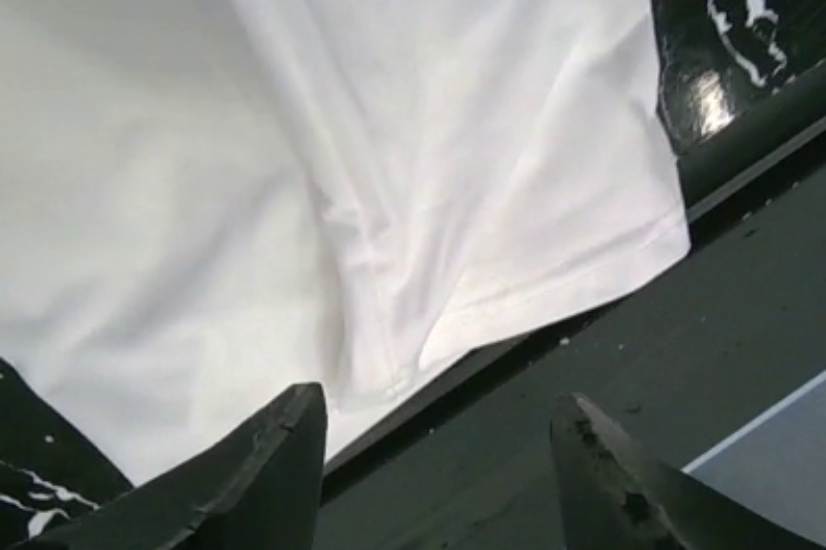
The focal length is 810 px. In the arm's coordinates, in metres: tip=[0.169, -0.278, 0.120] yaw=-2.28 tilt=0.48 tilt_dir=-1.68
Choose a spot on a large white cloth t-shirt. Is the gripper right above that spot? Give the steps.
Large white cloth t-shirt: pixel (227, 100)
Spot straight below the gripper: (302, 180)
Offset right in the picture ≈ -0.017 m
Offset up in the picture ≈ 0.024 m
Picture right, in the arm's axes = (cos(yaw), sin(yaw)) = (cos(-2.28), sin(-2.28)) = (-0.651, -0.759)
Picture up, in the arm's axes = (-sin(yaw), cos(yaw)) = (0.759, -0.651)
Move = offset right × picture right + offset up × picture up = -0.017 × (-0.651, -0.759) + 0.024 × (0.759, -0.651) = (0.029, -0.003) m
Goal = tip + move = (0.169, -0.278) + (0.029, -0.003) = (0.198, -0.281) m
Length of the move = √(0.029² + (-0.003)²) = 0.029 m
Lined up (within 0.02 m)? 0.029 ≥ 0.02, so no
